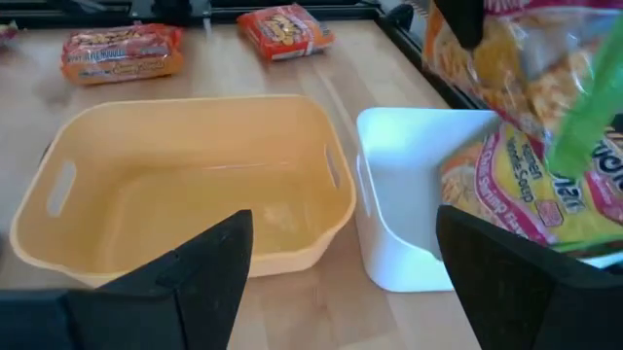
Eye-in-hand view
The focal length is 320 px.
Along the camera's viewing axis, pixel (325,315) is 23.7 centimetres out.
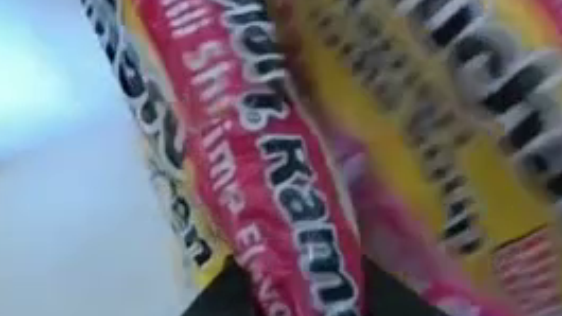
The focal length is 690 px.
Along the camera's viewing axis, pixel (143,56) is 10.4 centimetres out.
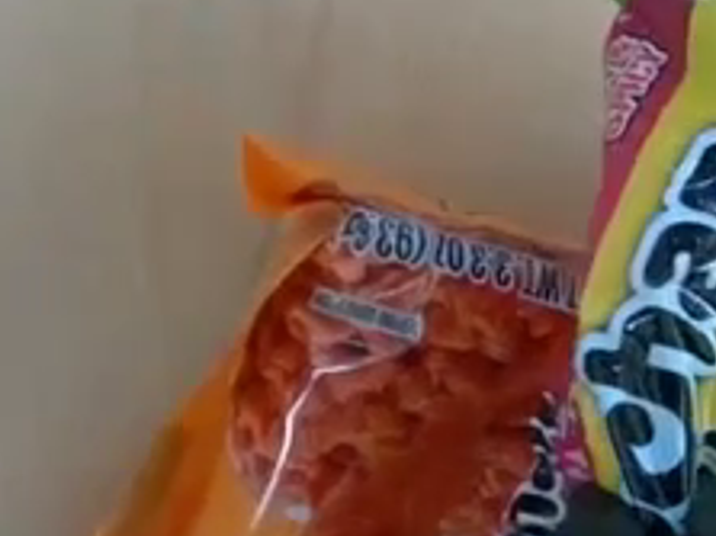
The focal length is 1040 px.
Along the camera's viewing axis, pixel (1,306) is 14.1 centimetres out.
